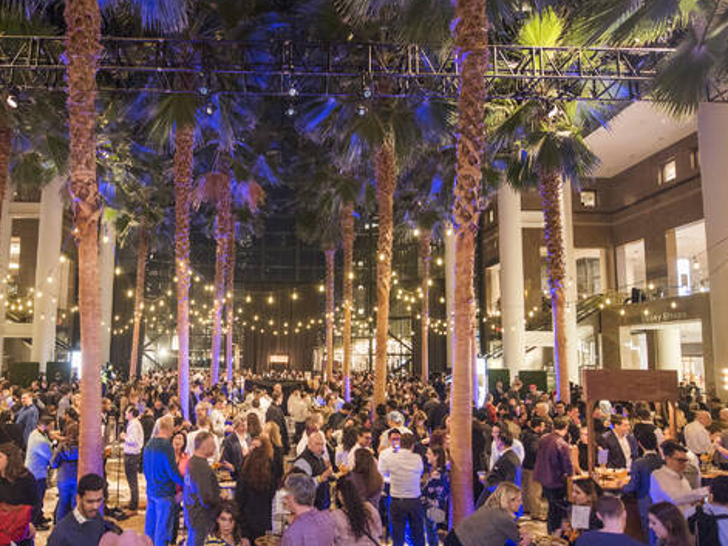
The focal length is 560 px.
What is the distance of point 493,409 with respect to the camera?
44.8ft

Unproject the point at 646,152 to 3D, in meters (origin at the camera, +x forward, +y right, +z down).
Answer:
(28.35, 12.86, -5.54)

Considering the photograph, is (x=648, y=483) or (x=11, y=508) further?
(x=648, y=483)

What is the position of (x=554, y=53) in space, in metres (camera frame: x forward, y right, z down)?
(12.54, 3.87, -4.57)

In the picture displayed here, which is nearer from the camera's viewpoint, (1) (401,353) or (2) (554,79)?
(2) (554,79)

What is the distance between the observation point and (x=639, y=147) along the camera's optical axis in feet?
90.5

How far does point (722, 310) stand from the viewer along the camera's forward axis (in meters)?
16.5

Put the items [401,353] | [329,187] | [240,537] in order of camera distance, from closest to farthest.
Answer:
[240,537], [329,187], [401,353]

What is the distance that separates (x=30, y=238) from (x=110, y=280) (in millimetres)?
5373

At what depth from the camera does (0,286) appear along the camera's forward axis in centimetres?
2250

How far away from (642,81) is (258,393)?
1119 centimetres

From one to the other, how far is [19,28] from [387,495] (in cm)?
1140

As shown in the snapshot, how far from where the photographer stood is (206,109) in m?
13.9

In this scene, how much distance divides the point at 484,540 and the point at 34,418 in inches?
311

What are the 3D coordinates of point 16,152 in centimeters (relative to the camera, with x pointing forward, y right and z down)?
(1470, -994, -347)

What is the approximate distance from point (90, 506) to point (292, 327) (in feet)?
107

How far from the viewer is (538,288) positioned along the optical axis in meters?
29.4

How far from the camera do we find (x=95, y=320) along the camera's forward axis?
625 cm

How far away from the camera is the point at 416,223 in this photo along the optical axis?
24876mm

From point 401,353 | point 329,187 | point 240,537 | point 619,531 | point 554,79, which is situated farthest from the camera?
point 401,353

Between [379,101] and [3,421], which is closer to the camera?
[3,421]

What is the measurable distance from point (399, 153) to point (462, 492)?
950 cm

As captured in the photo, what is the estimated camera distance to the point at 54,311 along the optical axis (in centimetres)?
2332
